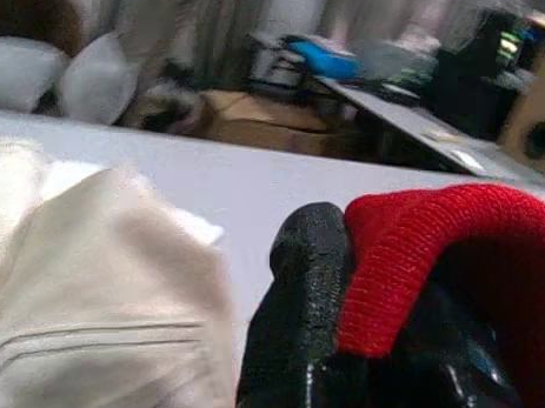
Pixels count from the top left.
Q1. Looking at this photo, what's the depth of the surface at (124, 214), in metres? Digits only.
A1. 0.202

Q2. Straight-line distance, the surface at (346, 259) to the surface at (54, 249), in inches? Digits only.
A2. 6.1

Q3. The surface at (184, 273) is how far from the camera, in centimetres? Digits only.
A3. 20.4

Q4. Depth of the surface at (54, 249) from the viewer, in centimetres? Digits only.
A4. 19.0

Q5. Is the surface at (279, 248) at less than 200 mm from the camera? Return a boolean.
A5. True

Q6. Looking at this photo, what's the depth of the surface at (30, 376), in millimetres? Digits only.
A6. 154

